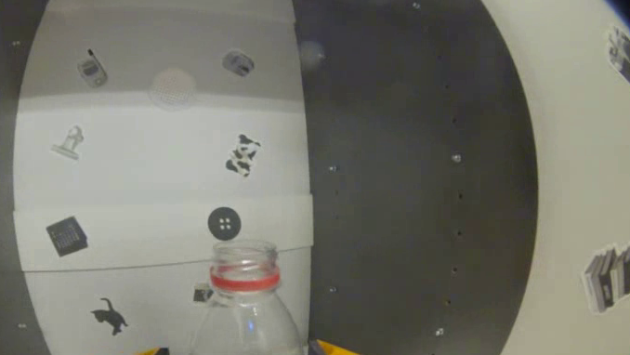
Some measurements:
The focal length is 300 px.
- How far is it from pixel 137,212 over to pixel 256,221?
(A) 14 centimeters (B) 26 centimeters
- (A)
- Check which of pixel 439,251 and pixel 356,101 is farther from the camera.
(A) pixel 356,101 (B) pixel 439,251
- (A)
- I want to know how far pixel 356,101 is from pixel 216,330.
(A) 28 centimeters (B) 15 centimeters
- (A)
- In three-dimensional space, how far apart are pixel 439,251 and pixel 30,119?
(A) 75 centimeters (B) 42 centimeters
- (B)
- Depth of pixel 76,331 from the viewer?
(A) 20 centimeters (B) 42 centimeters
- (A)
- distance from camera to pixel 216,330?
(A) 11 centimeters (B) 17 centimeters (C) 28 centimeters
- (A)
